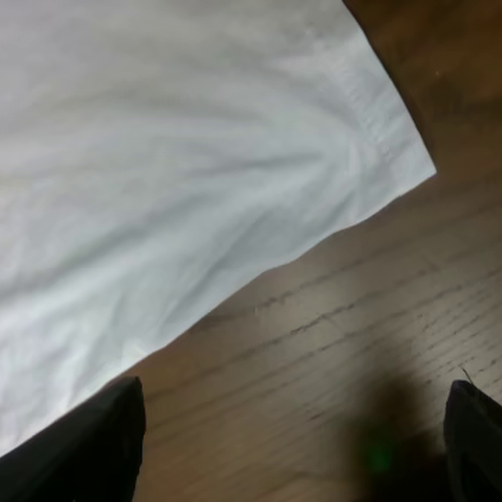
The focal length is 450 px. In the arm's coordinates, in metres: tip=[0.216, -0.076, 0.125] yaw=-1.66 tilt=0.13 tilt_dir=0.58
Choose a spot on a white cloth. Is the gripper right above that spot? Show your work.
White cloth: pixel (119, 148)
Spot straight below the gripper: (320, 229)
Offset right in the image ≈ -0.100 m
Offset up in the image ≈ 0.038 m
Image right, in the arm's axes = (cos(yaw), sin(yaw)) = (cos(-1.66), sin(-1.66)) = (-0.089, -0.996)
Image up, in the arm's axes = (-sin(yaw), cos(yaw)) = (0.996, -0.089)
Move = offset right × image right + offset up × image up = -0.100 × (-0.089, -0.996) + 0.038 × (0.996, -0.089) = (0.047, 0.096) m
Goal = tip + move = (0.216, -0.076) + (0.047, 0.096) = (0.263, 0.020) m
Distance to move = √(0.047² + 0.096²) = 0.107 m
Lined up (within 0.02 m)? 0.107 ≥ 0.02, so no
